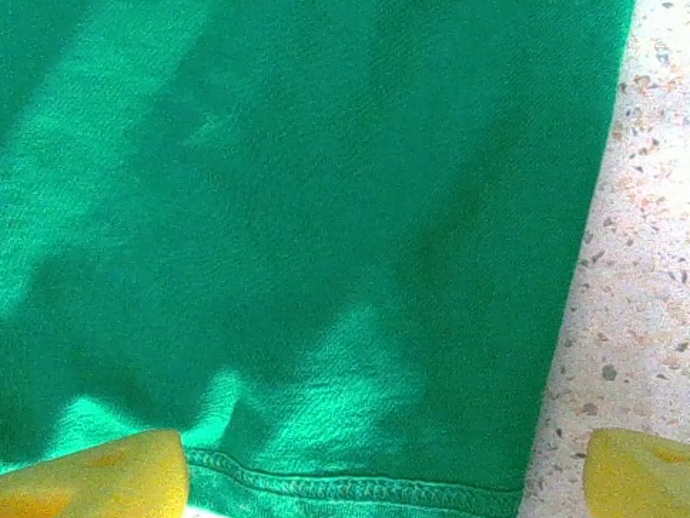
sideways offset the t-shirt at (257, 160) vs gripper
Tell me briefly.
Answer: Around 3.5 centimeters to the left.
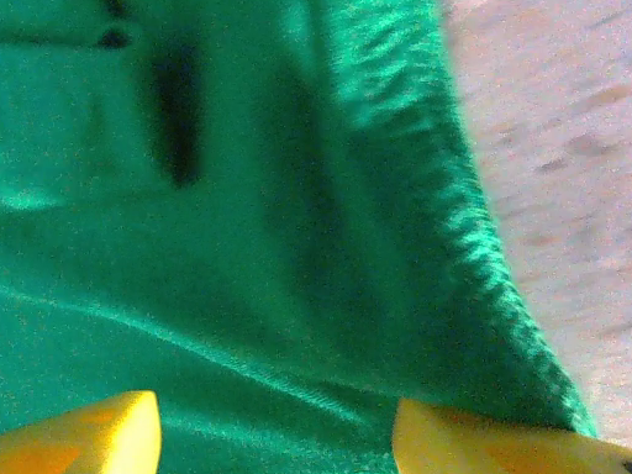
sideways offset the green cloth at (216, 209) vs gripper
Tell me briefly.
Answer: Around 1.2 centimeters to the left.
